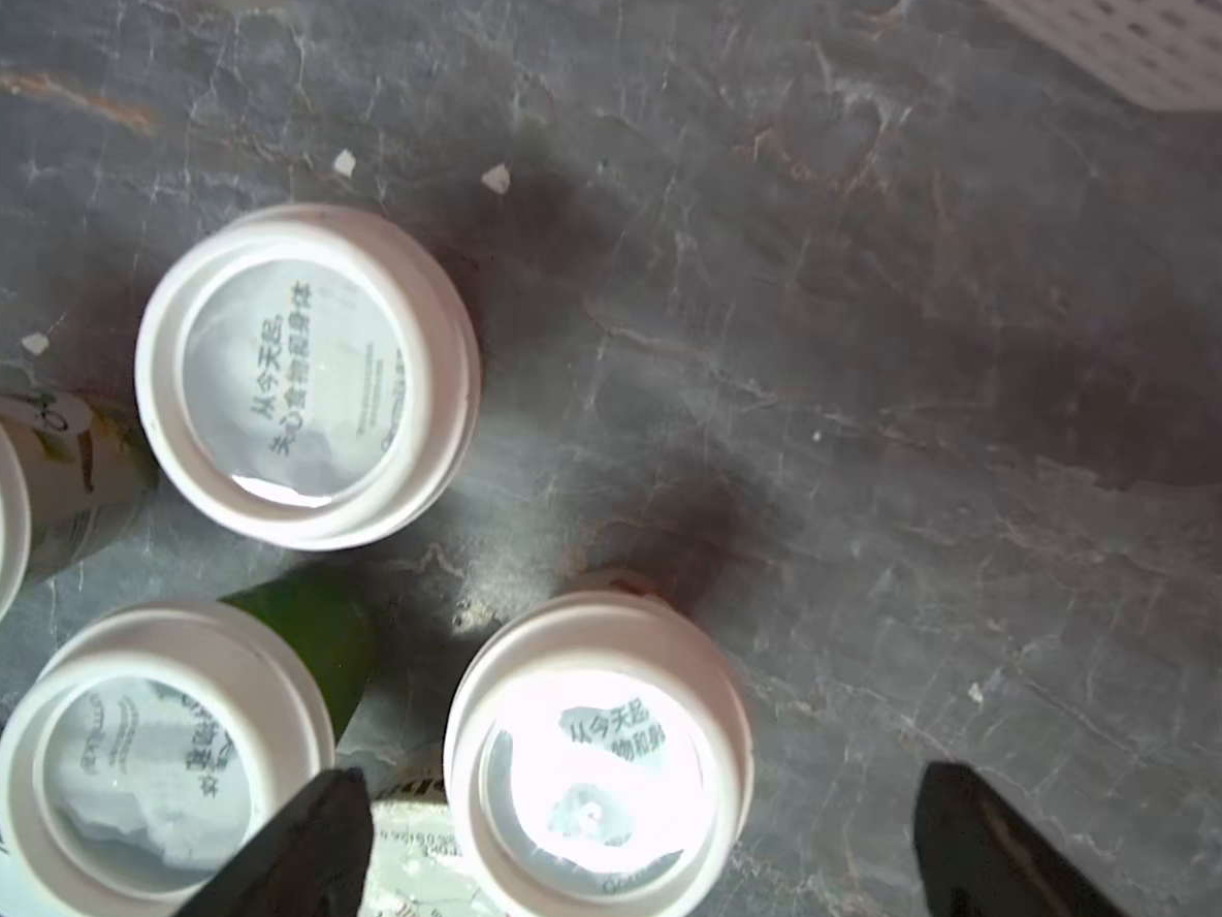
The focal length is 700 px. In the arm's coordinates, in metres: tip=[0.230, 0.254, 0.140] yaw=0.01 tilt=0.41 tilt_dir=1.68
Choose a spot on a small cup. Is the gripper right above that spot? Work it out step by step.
Small cup: at (600, 729)
Spot straight below the gripper: (648, 646)
Offset right in the image ~ -0.011 m
Offset up in the image ~ -0.018 m
Image right, in the arm's axes = (cos(yaw), sin(yaw)) = (cos(0.01), sin(0.01)) = (1.000, 0.010)
Image up, in the arm's axes = (-sin(yaw), cos(yaw)) = (-0.010, 1.000)
Move = offset right * image right + offset up * image up = -0.011 * (1.000, 0.010) + (-0.018) * (-0.010, 1.000) = (-0.011, -0.018) m
Target = tip + move = (0.230, 0.254) + (-0.011, -0.018) = (0.219, 0.236) m
Length of the move = sqrt((-0.011)**2 + (-0.018)**2) = 0.021 m
Lined up (within 0.02 m)? 0.021 >= 0.02, so no
